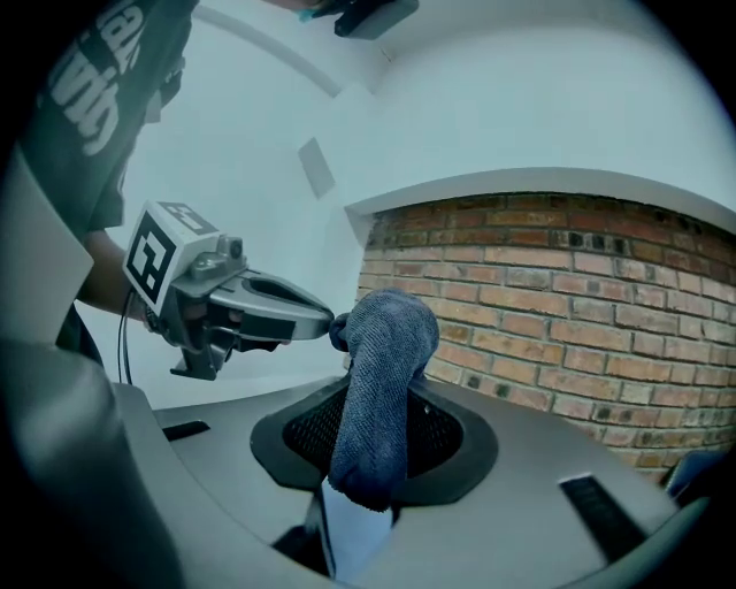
distance the surface at (274, 192) to the surface at (334, 171) ... 28.5 cm
the surface at (374, 306) distance from viewpoint ... 9.8 cm
estimated depth of the surface at (454, 260) ... 50.8 cm
straight-line distance the surface at (475, 312) to the surface at (523, 377) ... 22.2 cm
